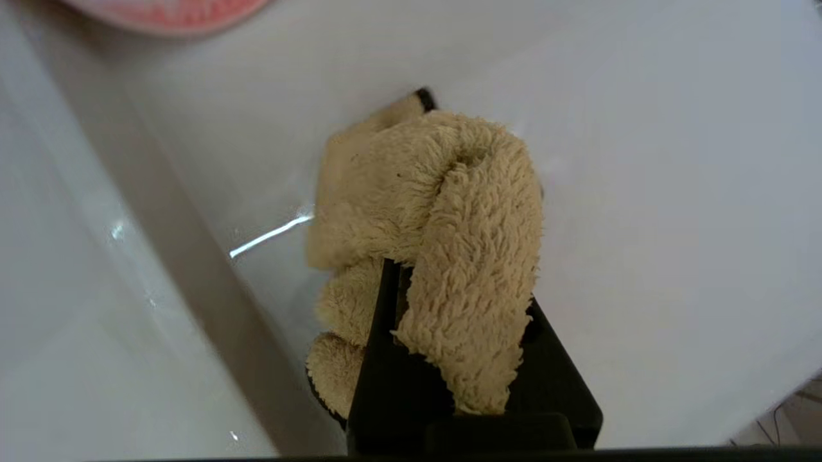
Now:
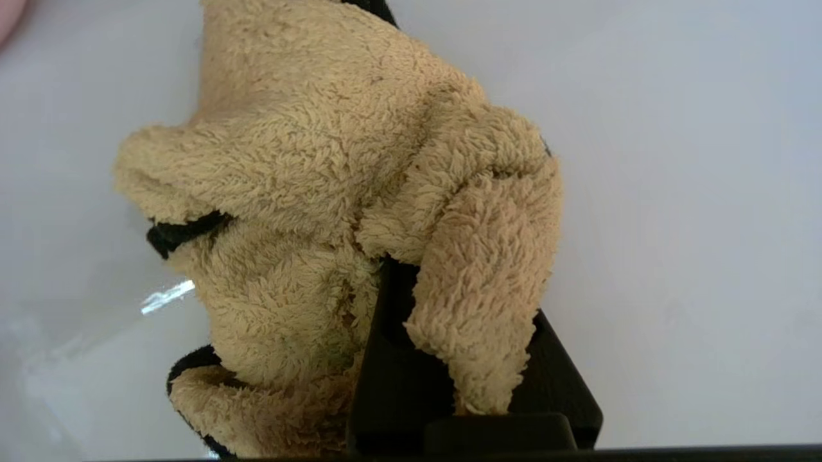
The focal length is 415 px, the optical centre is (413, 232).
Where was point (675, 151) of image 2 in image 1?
[645, 98]
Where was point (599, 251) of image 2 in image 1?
[601, 155]
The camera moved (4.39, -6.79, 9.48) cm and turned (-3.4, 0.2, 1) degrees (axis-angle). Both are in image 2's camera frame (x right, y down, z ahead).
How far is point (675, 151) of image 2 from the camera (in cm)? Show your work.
In image 1: (645, 98)
Lens distortion: small
With the camera's turn undone = (645, 98) rotated by (3.4, -0.2, -1) degrees = (645, 66)
Parallax in y = 66 - 151 = -85 px
Pixels from centre = 66 - 232 = -166 px
Depth = (focal length · move down - pixels from centre · move ahead) / parallax = (415 · (-6.79) - (-166) · 9.48) / (-85) = (-2817.85 - (-1573.68)) / (-85) = -1244.17 / (-85) = 14.6 cm
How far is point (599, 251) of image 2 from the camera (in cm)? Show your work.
In image 1: (601, 155)
Lens distortion: small
With the camera's turn undone = (601, 155) rotated by (3.4, -0.2, -1) degrees = (600, 126)
Parallax in y = 126 - 251 = -125 px
Pixels from centre = 126 - 232 = -106 px
Depth = (focal length · move down - pixels from centre · move ahead) / parallax = (415 · (-6.79) - (-106) · 9.48) / (-125) = (-2817.85 - (-1004.88)) / (-125) = -1812.97 / (-125) = 14.5 cm
